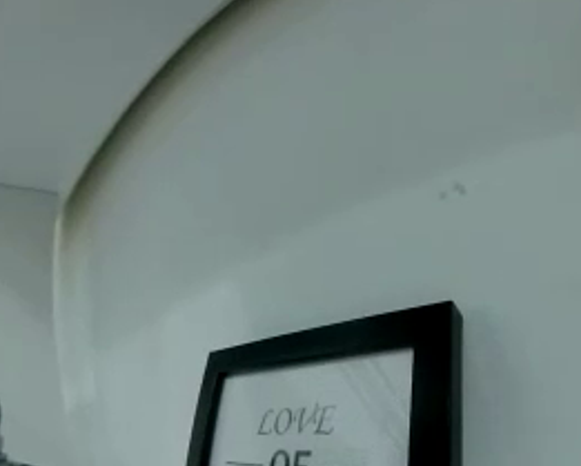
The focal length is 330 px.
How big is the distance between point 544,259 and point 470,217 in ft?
0.114

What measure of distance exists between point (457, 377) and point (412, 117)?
0.121m

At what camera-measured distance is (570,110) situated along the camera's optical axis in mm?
106

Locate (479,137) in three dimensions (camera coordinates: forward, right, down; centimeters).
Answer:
(13.1, 7.4, -4.5)

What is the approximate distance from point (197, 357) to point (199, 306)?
0.118ft

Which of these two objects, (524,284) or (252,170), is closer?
(524,284)

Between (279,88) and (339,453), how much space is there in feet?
0.712

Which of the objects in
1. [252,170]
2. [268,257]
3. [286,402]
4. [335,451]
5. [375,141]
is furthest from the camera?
[252,170]

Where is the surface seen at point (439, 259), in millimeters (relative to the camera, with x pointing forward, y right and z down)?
(129, 58, 8)

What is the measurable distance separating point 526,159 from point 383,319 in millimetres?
86

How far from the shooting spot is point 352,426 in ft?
0.383

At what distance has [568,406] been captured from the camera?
0.075m

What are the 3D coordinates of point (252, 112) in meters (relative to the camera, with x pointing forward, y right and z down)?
(0.251, -0.028, -0.081)

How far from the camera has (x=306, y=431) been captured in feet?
0.424

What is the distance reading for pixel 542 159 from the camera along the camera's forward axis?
110mm

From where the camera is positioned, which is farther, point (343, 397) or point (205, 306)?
point (205, 306)

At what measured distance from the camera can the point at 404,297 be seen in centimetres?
13.6

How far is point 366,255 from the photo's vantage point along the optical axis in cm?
15.6

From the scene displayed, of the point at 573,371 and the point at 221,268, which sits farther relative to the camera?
the point at 221,268

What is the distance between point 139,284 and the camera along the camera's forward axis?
1.109 feet

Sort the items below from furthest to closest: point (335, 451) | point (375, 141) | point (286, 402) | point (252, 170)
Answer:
1. point (252, 170)
2. point (375, 141)
3. point (286, 402)
4. point (335, 451)

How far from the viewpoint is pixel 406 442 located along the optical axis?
10.0 centimetres

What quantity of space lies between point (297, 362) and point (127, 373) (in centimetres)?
27.2
